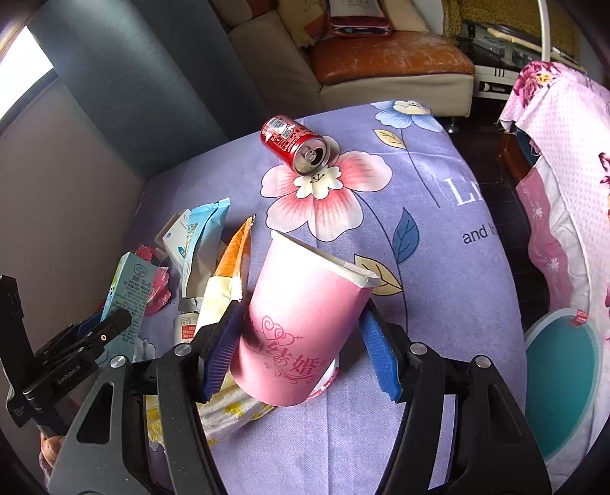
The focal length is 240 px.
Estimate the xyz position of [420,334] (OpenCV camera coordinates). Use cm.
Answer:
(10.0, 7.6, 17.0)

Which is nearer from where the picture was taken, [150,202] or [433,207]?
[433,207]

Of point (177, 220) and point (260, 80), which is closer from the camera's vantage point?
point (177, 220)

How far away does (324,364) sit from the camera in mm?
105

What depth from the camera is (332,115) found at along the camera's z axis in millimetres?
343

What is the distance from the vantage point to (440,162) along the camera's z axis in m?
0.235

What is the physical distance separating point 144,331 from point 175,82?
1.528ft

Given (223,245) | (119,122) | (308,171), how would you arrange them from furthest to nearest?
(119,122) > (308,171) > (223,245)

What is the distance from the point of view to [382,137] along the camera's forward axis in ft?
0.928

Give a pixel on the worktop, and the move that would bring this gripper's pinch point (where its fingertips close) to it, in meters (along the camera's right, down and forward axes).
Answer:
(439,236), offset (0.133, -0.045, 0.073)

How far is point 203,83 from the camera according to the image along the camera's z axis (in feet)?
1.405

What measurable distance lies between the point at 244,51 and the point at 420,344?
0.869m

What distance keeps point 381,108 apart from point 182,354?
399 mm

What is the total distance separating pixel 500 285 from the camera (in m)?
0.158

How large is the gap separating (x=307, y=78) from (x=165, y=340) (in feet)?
2.821

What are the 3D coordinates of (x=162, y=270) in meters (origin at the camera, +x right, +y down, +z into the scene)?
(-0.189, 0.035, 0.277)

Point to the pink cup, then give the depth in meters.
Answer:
(305, 324), 0.096 meters

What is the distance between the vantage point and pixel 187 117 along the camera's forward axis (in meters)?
0.417

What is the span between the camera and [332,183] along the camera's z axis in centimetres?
27.3
